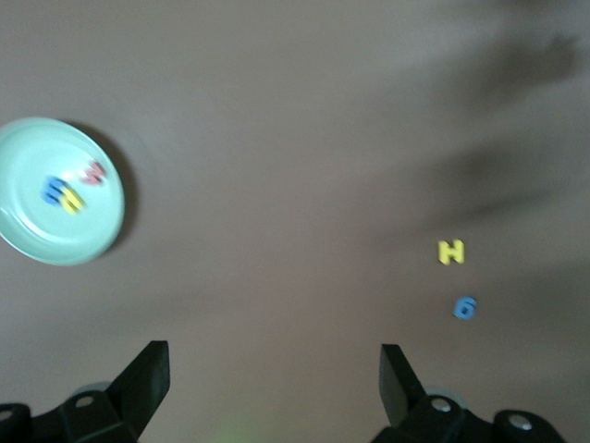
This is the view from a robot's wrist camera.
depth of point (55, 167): 50.2 cm
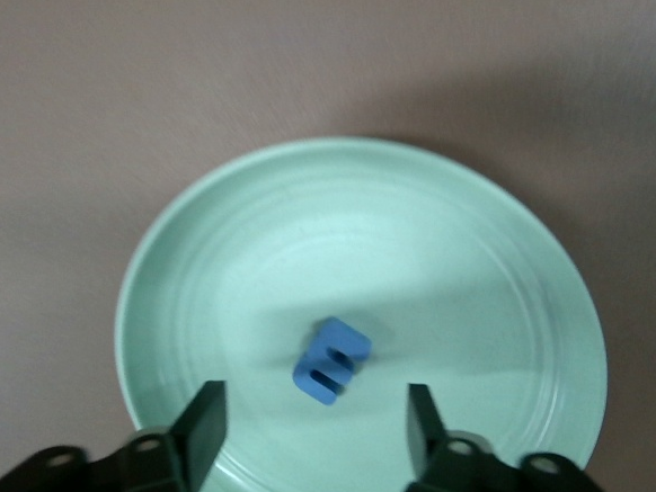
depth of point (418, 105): 16.9 cm
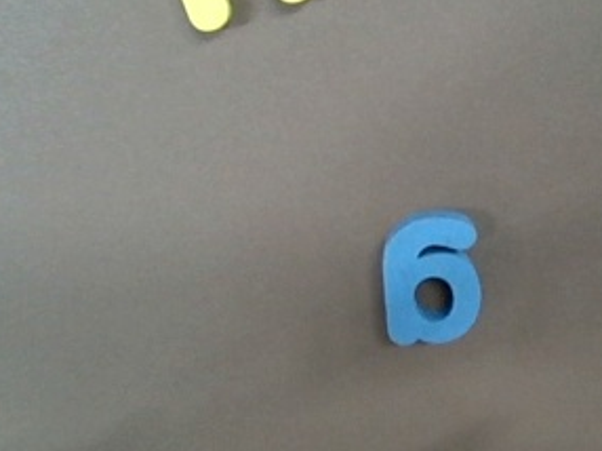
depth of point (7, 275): 21.4 cm
